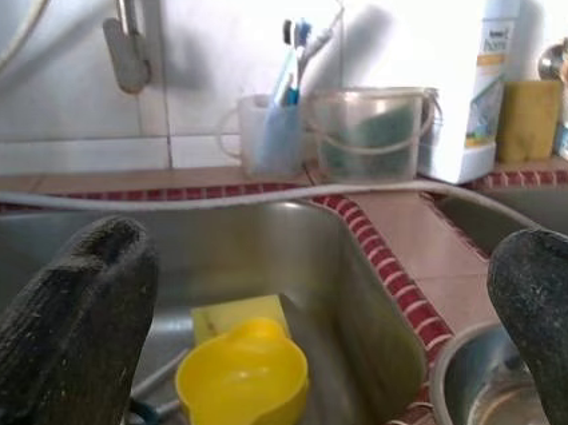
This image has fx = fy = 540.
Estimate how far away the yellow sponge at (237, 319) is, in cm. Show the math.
Physical size ≈ 9.3 cm
Endpoints: (192, 323), (284, 315)
Size in pixels = √((284 - 192)² + (323 - 315)²) = 92 px
Distance = focal length · physical size / size in pixels = 540 · 9.3 / 92 = 54.6 cm
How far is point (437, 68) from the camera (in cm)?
52.5
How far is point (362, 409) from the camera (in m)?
0.43
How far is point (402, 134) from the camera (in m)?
0.50
